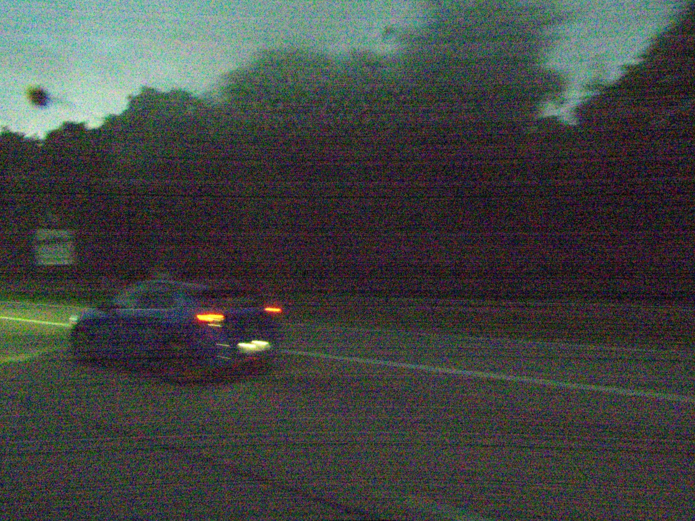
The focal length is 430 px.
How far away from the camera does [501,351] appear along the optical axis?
27.0 feet

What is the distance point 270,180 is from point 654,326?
21234mm

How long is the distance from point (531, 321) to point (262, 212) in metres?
17.1

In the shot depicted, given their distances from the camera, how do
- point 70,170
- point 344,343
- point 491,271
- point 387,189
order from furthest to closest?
point 70,170 → point 491,271 → point 387,189 → point 344,343

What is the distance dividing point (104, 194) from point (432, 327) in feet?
115

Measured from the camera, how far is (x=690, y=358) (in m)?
7.49

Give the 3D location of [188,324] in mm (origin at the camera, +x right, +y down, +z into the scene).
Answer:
(-2140, 832, 5800)

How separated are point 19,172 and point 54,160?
9013 millimetres

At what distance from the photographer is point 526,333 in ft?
32.8

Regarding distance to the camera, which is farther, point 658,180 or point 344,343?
point 658,180

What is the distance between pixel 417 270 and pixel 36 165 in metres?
49.2

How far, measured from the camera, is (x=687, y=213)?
68.9ft

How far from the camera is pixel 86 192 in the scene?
122 feet

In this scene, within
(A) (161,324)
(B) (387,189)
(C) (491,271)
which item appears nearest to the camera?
(A) (161,324)

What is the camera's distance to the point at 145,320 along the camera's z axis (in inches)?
252

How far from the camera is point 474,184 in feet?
79.3

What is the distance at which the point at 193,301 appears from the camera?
6145mm

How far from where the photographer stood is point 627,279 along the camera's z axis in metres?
29.5

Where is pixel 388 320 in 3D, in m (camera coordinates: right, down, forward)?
(1.18, 1.63, 12.05)

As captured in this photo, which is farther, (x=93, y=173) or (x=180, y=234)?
(x=93, y=173)

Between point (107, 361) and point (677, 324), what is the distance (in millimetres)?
11302

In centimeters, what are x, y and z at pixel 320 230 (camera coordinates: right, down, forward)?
(-151, -162, 2394)

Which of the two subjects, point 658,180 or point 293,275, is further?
point 658,180
